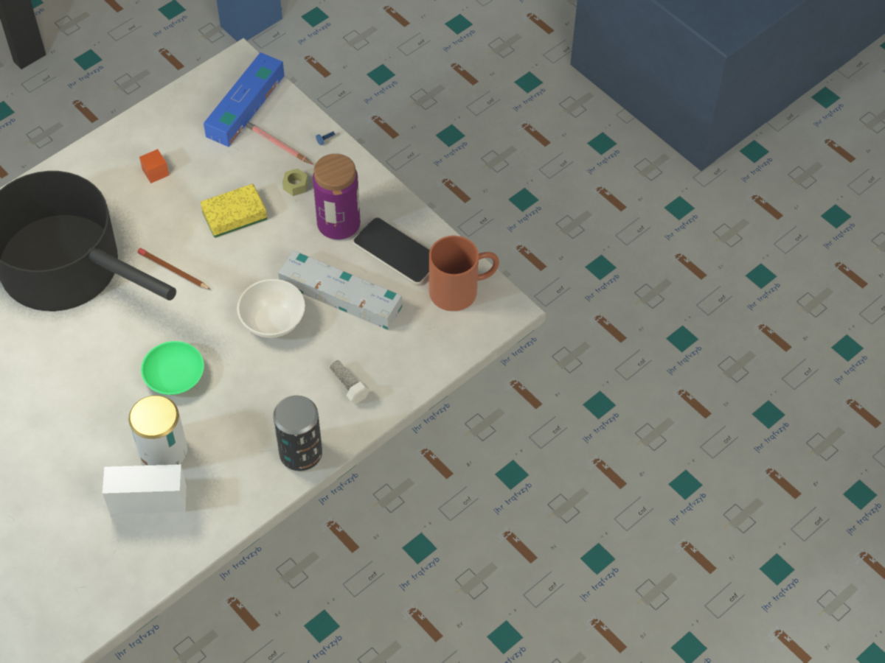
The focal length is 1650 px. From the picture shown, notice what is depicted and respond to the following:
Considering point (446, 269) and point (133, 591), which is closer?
point (133, 591)

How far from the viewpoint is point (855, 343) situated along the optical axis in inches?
135.09

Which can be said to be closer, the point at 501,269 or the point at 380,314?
the point at 380,314

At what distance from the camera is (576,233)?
3579 mm

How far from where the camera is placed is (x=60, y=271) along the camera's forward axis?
2.560 metres

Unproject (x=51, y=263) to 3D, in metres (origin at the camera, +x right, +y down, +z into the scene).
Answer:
(-0.638, -0.111, 2.694)

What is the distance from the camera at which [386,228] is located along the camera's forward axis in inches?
107.59

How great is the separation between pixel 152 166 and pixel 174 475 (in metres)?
0.609

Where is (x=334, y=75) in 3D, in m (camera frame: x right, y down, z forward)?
(-0.250, -0.593, 3.821)

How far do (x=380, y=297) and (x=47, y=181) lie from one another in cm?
57.6

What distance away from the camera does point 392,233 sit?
2.727m

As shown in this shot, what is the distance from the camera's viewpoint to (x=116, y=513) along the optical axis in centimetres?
245.0

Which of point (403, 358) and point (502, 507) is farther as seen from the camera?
point (502, 507)

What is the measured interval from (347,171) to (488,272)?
278mm

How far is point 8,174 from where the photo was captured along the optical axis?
365.5 centimetres

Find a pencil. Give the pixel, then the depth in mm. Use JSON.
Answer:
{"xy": [172, 268], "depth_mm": 2684}

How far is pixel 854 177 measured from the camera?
3671mm

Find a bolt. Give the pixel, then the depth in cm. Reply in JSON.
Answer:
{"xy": [349, 382], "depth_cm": 255.4}

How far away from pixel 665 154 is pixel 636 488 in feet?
2.795
